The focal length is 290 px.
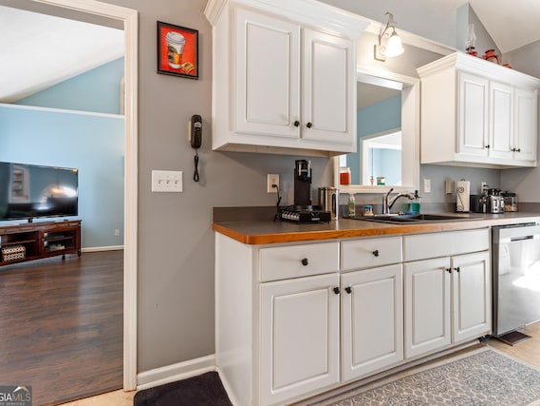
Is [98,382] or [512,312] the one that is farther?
[512,312]

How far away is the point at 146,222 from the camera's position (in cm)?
164

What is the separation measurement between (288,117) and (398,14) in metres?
1.79

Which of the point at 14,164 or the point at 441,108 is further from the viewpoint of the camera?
the point at 14,164

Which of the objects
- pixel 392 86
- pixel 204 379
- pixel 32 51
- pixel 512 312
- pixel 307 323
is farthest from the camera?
pixel 32 51

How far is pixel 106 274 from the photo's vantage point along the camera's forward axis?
13.2 feet

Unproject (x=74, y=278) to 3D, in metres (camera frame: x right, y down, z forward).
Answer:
(-2.55, 0.98, 3.82)

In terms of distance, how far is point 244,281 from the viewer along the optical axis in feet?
4.41

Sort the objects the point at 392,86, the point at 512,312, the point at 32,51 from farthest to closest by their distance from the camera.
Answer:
the point at 32,51
the point at 392,86
the point at 512,312

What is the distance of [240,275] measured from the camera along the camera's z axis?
1399 millimetres

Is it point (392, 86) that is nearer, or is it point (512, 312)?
point (512, 312)

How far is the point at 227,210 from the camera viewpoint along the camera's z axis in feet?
6.01

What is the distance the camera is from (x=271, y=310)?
1292 mm

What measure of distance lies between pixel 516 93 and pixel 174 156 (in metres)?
3.14

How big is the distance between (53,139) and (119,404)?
5.44 m

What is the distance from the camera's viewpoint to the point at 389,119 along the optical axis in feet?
14.0

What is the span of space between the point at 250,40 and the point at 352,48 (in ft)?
2.29

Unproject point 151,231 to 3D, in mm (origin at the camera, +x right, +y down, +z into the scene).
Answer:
(-674, 162, 1656)

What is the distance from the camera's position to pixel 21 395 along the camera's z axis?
156 centimetres

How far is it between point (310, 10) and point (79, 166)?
550cm

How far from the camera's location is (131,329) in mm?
1608

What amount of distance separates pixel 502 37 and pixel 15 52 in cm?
603

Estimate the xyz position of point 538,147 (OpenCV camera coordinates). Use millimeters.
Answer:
(2690, -551, 2837)
